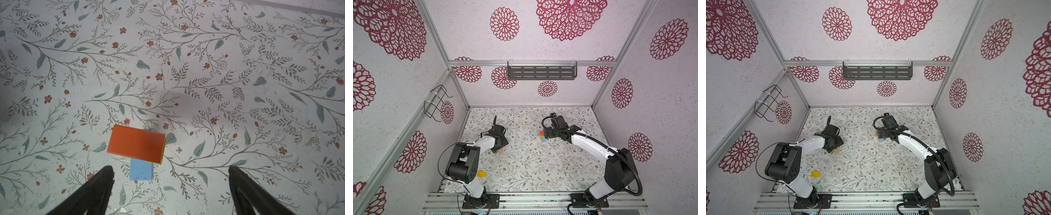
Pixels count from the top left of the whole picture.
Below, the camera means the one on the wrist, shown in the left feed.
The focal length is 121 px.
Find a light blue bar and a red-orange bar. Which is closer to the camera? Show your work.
Light blue bar: pixel (141, 171), depth ≈ 15.6 cm
Red-orange bar: pixel (135, 143), depth ≈ 13.4 cm
Depths: 13.4 < 15.6
Closer to the camera: red-orange bar
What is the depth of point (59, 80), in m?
0.259
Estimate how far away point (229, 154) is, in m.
0.228
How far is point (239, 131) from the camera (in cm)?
23.7
